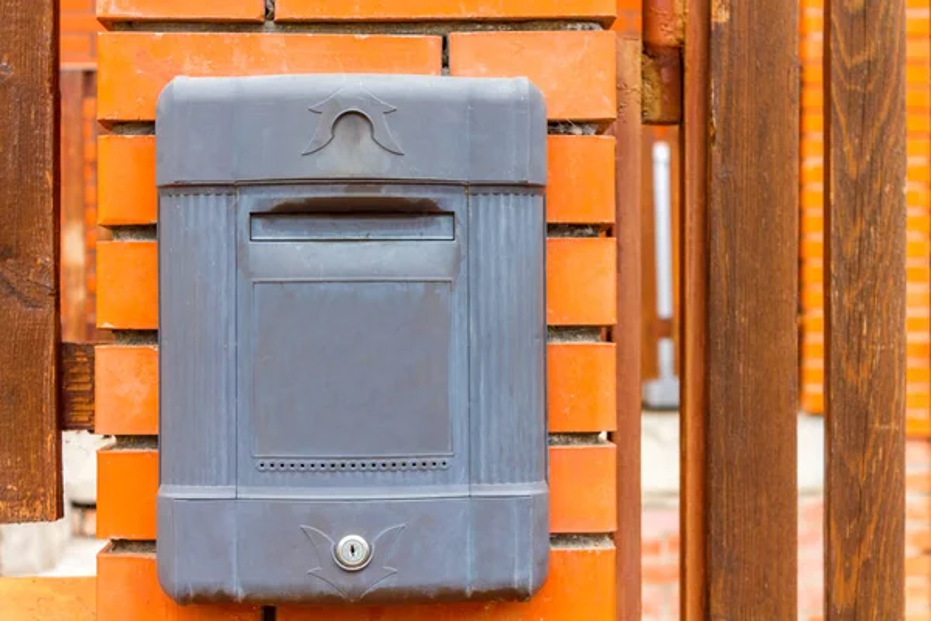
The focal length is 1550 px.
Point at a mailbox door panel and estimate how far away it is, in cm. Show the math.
Pixel: (353, 342)
Endpoints: (353, 494), (356, 190)
Span in the image = sqrt((356 - 353)^2 + (494 - 190)^2) = 304 px
Real span: about 21.4 cm
Depth = focal length * real span / span in the image = 1550 * 21.4 / 304 = 109.1 cm
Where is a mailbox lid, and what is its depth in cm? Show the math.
Pixel: (349, 131)
Endpoints: (157, 131), (545, 131)
Span in the image = 545 - 157 = 388 px
Real span: about 27.6 cm
Depth = focal length * real span / span in the image = 1550 * 27.6 / 388 = 110.3 cm
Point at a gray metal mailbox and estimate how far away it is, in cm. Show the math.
Pixel: (353, 337)
Endpoints: (348, 76), (353, 598)
Span in the image = sqrt((353 - 348)^2 + (598 - 76)^2) = 522 px
Real span: about 37.0 cm
Depth = focal length * real span / span in the image = 1550 * 37.0 / 522 = 109.9 cm
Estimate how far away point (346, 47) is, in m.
1.175
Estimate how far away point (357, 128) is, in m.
1.097
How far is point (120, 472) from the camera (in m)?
1.180
